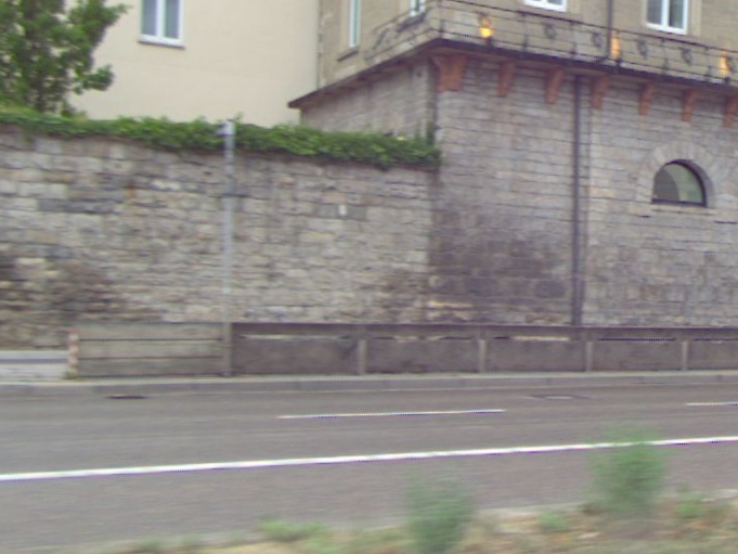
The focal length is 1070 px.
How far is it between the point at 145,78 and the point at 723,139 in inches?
608

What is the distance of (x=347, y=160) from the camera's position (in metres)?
21.4

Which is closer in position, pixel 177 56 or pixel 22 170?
pixel 22 170

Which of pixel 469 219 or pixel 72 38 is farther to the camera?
pixel 72 38

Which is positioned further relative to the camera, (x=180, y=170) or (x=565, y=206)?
(x=565, y=206)

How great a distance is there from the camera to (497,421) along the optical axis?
11.8 meters

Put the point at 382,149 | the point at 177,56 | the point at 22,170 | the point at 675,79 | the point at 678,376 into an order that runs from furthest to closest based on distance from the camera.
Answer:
the point at 177,56 → the point at 675,79 → the point at 382,149 → the point at 22,170 → the point at 678,376

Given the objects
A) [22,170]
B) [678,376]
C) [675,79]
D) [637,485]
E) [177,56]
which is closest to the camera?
[637,485]

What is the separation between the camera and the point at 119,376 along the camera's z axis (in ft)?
50.8

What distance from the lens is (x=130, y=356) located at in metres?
16.1

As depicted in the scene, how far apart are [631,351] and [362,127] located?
6.90 metres

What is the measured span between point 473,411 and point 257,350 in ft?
16.3

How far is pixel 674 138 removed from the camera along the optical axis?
23.8m

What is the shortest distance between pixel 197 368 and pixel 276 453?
7.15 metres

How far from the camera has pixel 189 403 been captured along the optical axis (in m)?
13.2

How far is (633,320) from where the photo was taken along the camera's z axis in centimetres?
1909

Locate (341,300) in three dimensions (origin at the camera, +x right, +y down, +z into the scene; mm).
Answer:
(-460, 454, 21300)

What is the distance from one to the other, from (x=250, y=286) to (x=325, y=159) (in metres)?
2.80

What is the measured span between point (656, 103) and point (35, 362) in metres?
14.3

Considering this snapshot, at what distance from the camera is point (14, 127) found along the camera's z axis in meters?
19.4

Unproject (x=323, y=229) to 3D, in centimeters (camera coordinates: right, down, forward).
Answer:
(-81, -88, 2126)

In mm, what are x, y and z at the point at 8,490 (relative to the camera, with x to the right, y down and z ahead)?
(-2412, 1405, 7763)

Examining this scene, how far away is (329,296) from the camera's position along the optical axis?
21267mm
